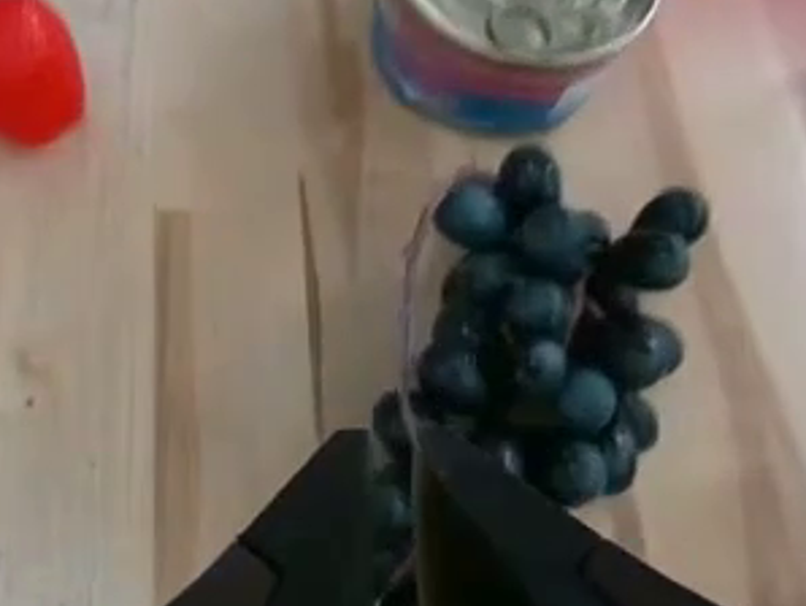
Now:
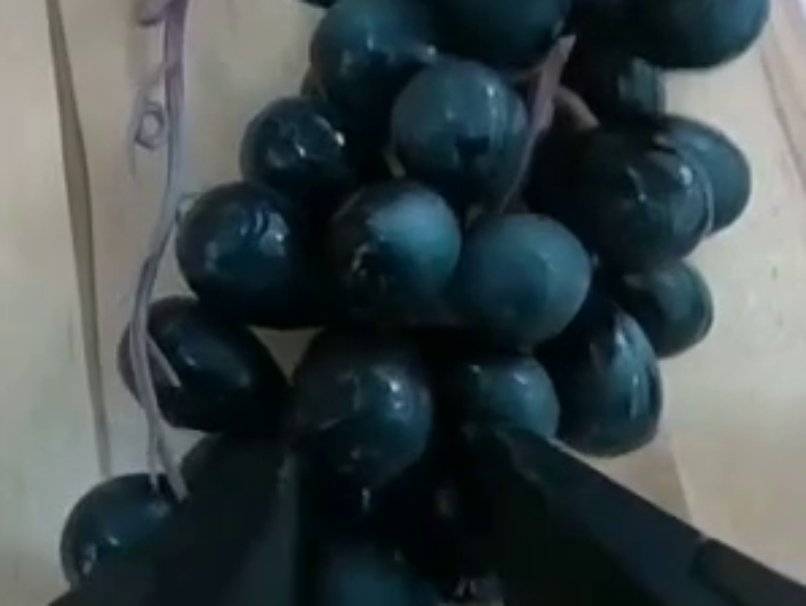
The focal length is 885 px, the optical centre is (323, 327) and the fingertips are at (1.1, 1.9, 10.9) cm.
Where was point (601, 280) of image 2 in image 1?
[619, 399]
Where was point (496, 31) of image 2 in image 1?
[564, 266]
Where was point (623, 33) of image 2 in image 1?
[616, 271]
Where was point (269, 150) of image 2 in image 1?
[448, 326]
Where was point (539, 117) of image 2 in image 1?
[576, 311]
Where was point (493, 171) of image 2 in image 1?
[559, 332]
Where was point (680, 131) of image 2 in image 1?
[649, 322]
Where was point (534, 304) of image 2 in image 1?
[592, 410]
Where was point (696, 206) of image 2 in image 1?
[657, 360]
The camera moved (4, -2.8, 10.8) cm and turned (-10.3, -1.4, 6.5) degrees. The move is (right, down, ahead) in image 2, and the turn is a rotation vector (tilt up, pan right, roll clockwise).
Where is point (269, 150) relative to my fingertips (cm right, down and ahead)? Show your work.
In image 1: (448, 326)
Lens distortion: small
Without the rotation = (448, 326) rotated by (10.3, 1.4, -6.5) degrees = (463, 149)
Parallax in x = 463 - 269 = 194 px
Pixels from centre = 463 - 323 = 140 px
Depth = (focal length * move right - pixels from centre * move ahead) / parallax = (885 * 4 - 140 * 10.8) / 194 = (3540 - 1512) / 194 = 2028 / 194 = 10.5 cm
Right of the camera = (x - centre x) * depth / focal length = (269 - 323) * 10.5 / 885 = -0.6 cm
Down from the camera = (y - centre y) * depth / focal length = (150 - 327) * 10.5 / 885 = -2.1 cm
Offset = (right, down, depth) - fingertips = (-0.6, -2.1, 10.5) - (1.1, 1.9, 10.9) = (-1.7, -4.0, -0.4) cm
If I closed now, would that point be between the fingertips? no
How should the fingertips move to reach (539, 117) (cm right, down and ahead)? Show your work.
In image 1: (576, 311)
Lens distortion: small
Without the rotation = (576, 311) rotated by (10.3, 1.4, -6.5) degrees = (593, 118)
Parallax in x = 593 - 539 = 54 px
Pixels from centre = 593 - 323 = 270 px
Depth = (focal length * move right - pixels from centre * move ahead) / parallax = (885 * 4 - 270 * 10.8) / 54 = (3540 - 2916) / 54 = 624 / 54 = 11.6 cm
Right of the camera = (x - centre x) * depth / focal length = (539 - 323) * 11.6 / 885 = 2.8 cm
Down from the camera = (y - centre y) * depth / focal length = (117 - 327) * 11.6 / 885 = -2.8 cm
Offset = (right, down, depth) - fingertips = (2.8, -2.8, 11.6) - (1.1, 1.9, 10.9) = (1.7, -4.7, 0.7) cm
If I closed now, would that point be between the fingertips? no
